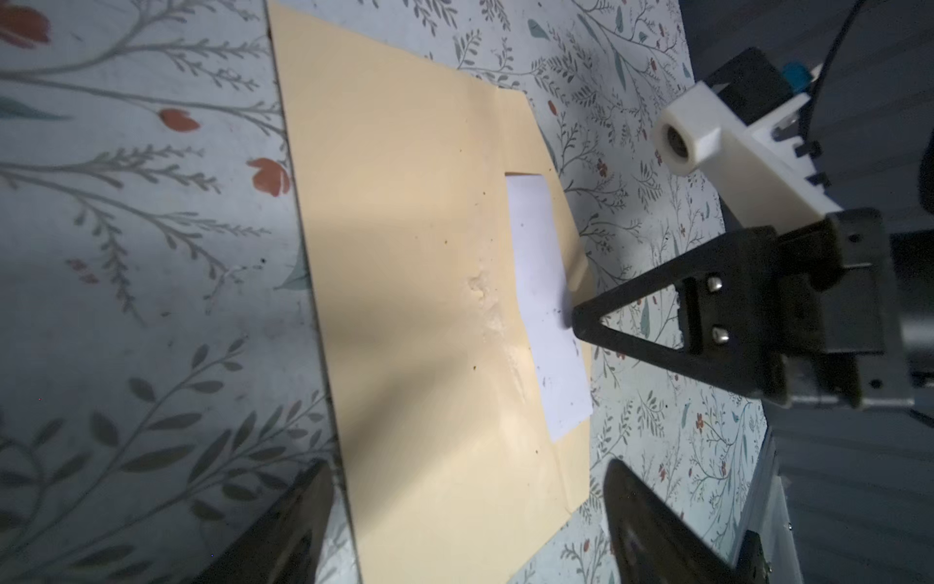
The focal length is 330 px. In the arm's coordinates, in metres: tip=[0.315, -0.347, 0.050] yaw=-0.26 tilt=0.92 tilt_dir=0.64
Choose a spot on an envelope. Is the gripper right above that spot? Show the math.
Envelope: pixel (410, 140)
Spot straight below the gripper: (402, 457)
Error right in the picture ≈ -0.003 m
Error up in the picture ≈ 0.119 m
Picture right, in the arm's axes = (cos(yaw), sin(yaw)) = (cos(-0.26), sin(-0.26)) = (0.966, -0.257)
Picture up, in the arm's axes = (-sin(yaw), cos(yaw)) = (0.257, 0.966)
Move = error right · picture right + error up · picture up = -0.003 · (0.966, -0.257) + 0.119 · (0.257, 0.966) = (0.028, 0.116) m
Goal = tip + move = (0.315, -0.347) + (0.028, 0.116) = (0.343, -0.231) m
Length of the move = √(0.028² + 0.116²) = 0.119 m
Lined up (within 0.02 m)? 0.119 ≥ 0.02, so no
